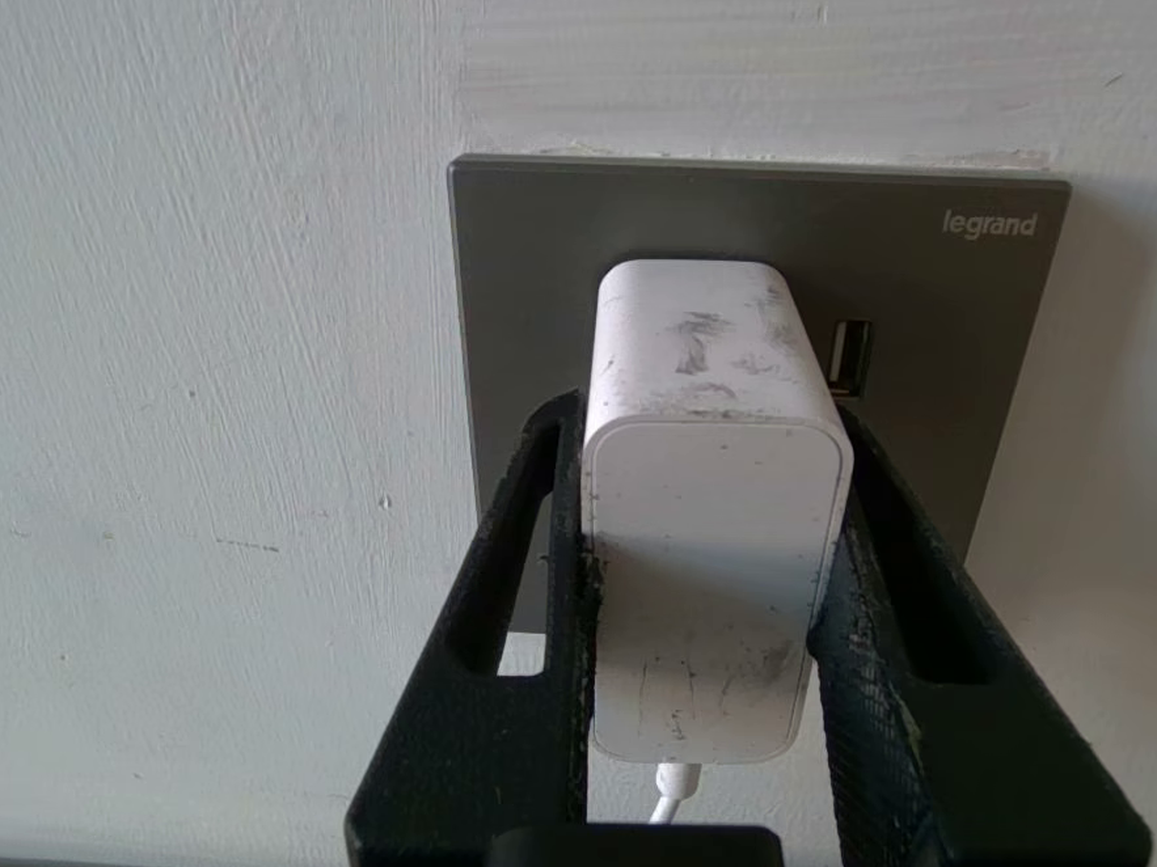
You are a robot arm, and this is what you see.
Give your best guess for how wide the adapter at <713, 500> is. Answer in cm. ~3.0 centimeters
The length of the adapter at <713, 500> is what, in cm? ~7.2 centimeters
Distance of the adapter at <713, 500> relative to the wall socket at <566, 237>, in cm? ~5.4 centimeters
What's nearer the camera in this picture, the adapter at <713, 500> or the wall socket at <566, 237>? the adapter
